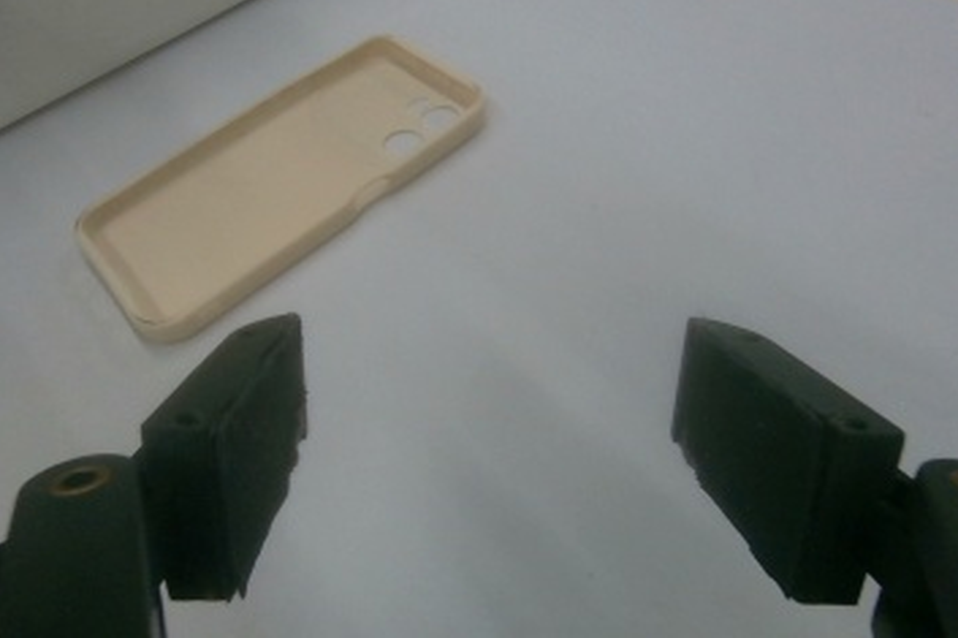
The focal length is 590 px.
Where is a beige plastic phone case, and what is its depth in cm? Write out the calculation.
Pixel: (196, 234)
Edges: (112, 290), (444, 69)
Size in pixels = √((444 - 112)² + (290 - 69)²) = 399 px
Real size ≈ 17.0 cm
Distance = focal length · real size / size in pixels = 590 · 17.0 / 399 = 25.1 cm
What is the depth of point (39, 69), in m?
0.28
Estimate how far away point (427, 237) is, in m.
0.23
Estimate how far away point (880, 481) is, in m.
0.07
